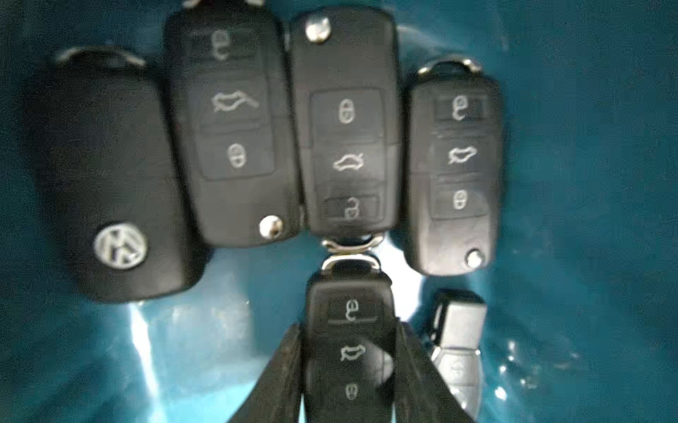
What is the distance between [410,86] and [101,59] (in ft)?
0.295

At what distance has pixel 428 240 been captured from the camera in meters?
0.079

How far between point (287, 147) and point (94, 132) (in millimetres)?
51

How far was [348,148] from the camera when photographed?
71 mm

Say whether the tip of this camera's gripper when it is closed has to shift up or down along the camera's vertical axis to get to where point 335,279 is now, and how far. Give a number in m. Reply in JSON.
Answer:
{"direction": "up", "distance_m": 0.027}

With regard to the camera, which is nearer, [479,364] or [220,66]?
[220,66]

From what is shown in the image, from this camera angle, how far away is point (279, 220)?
0.073m

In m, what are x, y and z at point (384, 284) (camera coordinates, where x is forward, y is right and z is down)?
(0.082, 0.014, 0.026)

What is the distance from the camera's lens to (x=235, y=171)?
0.228ft

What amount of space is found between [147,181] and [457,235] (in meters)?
0.096

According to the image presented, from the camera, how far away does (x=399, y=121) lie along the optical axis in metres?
0.073

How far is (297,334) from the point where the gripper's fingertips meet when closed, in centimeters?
2.1

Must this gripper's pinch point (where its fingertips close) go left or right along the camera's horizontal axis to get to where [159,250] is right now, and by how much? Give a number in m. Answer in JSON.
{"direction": "left", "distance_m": 0.055}

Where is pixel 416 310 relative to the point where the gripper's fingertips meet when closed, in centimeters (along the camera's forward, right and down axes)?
(0.8, 3.2, -0.7)

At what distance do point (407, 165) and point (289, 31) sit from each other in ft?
0.168

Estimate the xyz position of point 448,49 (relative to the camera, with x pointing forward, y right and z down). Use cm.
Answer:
(8.8, 3.9, -5.4)

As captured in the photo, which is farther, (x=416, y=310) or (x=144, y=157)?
(x=416, y=310)

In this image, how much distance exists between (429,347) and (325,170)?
82 mm

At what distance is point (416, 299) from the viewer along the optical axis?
103 mm

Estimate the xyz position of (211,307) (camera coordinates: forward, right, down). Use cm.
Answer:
(9.3, -5.2, 3.8)

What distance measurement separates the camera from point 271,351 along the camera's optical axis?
9.9 cm

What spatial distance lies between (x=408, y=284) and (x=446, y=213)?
38mm

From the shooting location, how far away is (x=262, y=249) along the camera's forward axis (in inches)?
3.61

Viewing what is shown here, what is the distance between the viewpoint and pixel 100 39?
0.241 ft

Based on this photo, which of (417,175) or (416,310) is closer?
(417,175)
